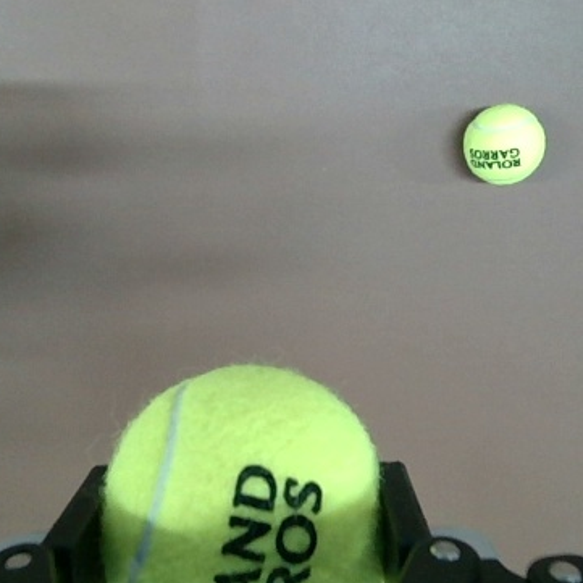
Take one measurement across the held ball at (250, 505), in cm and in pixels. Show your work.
Physical size ~ 6.1 cm
Endpoints: (100, 505), (378, 505)
Size in pixels = 378 - 100 = 278 px
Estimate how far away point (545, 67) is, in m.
0.556
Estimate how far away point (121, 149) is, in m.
0.591
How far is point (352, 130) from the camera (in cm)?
57.9
